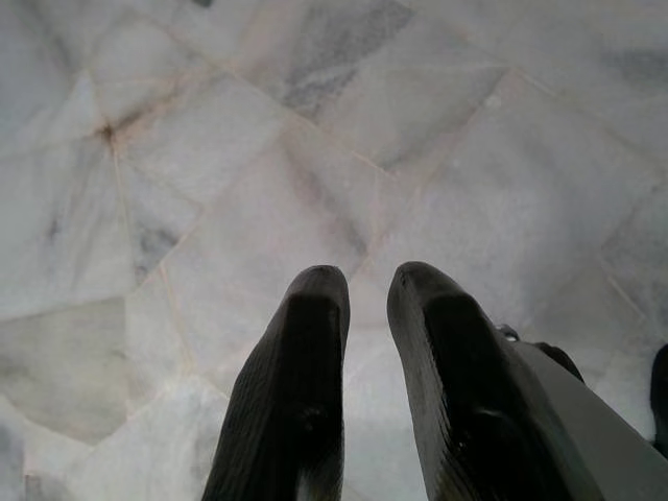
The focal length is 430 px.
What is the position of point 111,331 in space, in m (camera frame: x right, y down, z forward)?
(-0.427, 0.150, 0.786)

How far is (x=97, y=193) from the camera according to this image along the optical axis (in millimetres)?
819

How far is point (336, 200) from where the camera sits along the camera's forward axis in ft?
2.314

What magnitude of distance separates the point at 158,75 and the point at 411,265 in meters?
0.888

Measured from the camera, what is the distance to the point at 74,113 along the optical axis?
33.40 inches

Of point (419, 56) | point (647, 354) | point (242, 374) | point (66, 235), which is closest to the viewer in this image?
point (242, 374)

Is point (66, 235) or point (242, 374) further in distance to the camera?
point (66, 235)

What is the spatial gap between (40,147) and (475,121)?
85.0 cm

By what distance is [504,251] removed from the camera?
647 millimetres

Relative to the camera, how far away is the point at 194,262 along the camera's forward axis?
0.752m

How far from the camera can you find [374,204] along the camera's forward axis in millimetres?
692

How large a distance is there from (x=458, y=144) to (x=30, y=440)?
96.6 cm

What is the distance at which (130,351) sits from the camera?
0.773m

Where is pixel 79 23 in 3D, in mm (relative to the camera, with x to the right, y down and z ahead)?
(-534, -470, 862)

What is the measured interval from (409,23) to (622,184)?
42.4 cm

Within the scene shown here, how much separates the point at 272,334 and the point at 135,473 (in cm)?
86.2

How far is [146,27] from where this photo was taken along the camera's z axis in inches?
32.99

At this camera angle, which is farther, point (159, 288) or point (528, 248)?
point (159, 288)

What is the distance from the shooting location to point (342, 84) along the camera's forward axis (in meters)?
0.722

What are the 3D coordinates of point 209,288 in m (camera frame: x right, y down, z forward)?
(-0.228, 0.066, 0.742)

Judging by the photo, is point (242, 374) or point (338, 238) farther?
point (338, 238)

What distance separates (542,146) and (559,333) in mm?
285

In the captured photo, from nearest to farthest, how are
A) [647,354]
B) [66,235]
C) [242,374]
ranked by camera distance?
[242,374]
[647,354]
[66,235]
